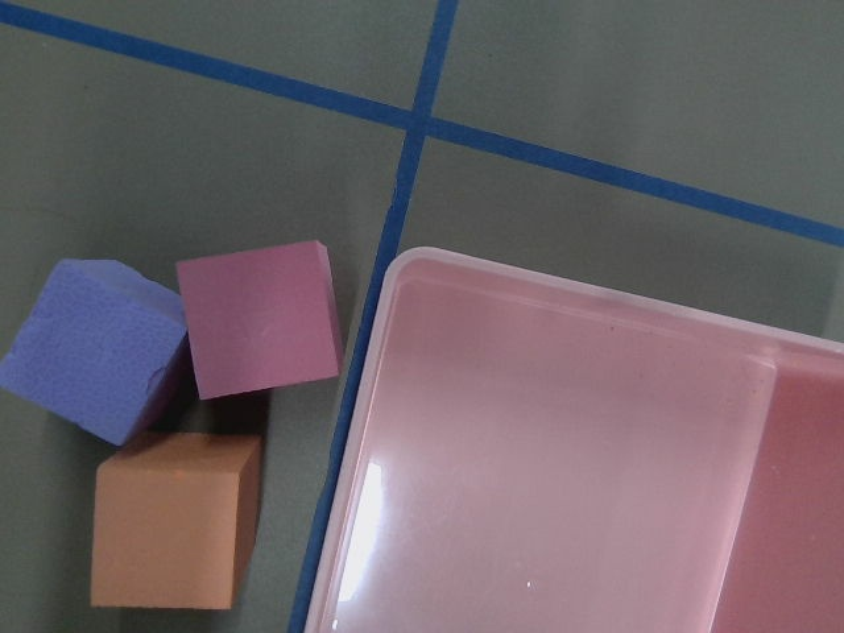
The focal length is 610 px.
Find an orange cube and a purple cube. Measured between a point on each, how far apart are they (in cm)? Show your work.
Orange cube: at (177, 493), depth ≈ 25.6 cm
Purple cube: at (95, 355), depth ≈ 24.8 cm
Offset across the image ≈ 6.6 cm
Depth offset = 25.6 - 24.8 = 0.8 cm
Total distance = √(offset across the image² + depth offset²) = √(6.6² + 0.8²) = 6.6 cm
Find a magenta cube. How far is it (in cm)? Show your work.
Location: (259, 306)
Edge pixels: (250, 250), (273, 387)
Size in pixels = √((273 - 250)² + (387 - 250)²) = 139 px
True size ≈ 5.7 cm
Distance = focal length · true size / size in pixels = 610 · 5.7 / 139 = 25.0 cm
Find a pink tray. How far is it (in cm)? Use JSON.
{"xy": [578, 458], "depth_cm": 33.2}
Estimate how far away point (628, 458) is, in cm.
33.5
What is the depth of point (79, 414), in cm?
24.9
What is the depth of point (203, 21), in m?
0.30
